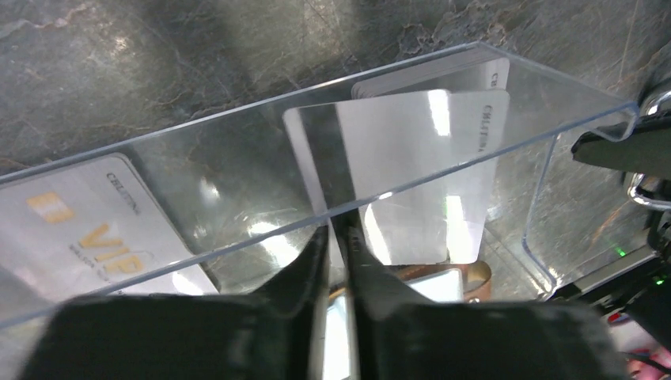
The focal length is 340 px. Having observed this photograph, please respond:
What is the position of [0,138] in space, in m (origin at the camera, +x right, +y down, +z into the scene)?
(-0.100, -0.015, 0.099)

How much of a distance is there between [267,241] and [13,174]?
0.090 m

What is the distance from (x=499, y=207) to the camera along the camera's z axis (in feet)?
0.668

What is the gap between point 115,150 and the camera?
111mm

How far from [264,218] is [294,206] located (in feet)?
0.046

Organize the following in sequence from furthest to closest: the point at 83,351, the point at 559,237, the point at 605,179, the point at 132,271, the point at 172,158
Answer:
the point at 559,237, the point at 605,179, the point at 132,271, the point at 172,158, the point at 83,351

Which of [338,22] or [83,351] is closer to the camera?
[83,351]

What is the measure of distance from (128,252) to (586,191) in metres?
0.264

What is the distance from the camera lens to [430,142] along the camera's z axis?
12.9cm

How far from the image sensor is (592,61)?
0.513 feet

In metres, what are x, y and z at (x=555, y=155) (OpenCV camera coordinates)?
(0.120, -0.020, 0.191)

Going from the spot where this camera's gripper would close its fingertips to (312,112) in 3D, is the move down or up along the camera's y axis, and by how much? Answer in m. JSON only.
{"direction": "up", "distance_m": 0.048}

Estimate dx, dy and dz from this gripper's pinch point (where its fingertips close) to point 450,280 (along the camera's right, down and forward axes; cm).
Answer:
(6.4, 3.2, 4.4)

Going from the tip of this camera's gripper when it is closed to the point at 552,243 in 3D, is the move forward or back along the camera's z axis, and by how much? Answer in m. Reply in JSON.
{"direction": "forward", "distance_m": 0.105}

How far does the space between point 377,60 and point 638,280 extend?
1.256 feet

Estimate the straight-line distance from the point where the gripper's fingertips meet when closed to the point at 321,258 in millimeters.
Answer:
44

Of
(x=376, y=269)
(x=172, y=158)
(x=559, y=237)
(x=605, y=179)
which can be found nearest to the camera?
(x=376, y=269)

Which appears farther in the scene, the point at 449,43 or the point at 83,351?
the point at 449,43

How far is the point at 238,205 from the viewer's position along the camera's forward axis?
141 mm

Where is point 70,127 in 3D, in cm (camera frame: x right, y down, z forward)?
(-8.3, -2.0, 10.4)

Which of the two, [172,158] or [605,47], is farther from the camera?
[605,47]

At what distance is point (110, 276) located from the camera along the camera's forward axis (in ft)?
0.460

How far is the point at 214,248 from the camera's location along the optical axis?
15.0cm

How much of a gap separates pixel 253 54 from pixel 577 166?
196 millimetres

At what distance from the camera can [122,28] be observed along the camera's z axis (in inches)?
3.66

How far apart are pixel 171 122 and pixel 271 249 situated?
2.94 inches

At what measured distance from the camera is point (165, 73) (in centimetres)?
10.3
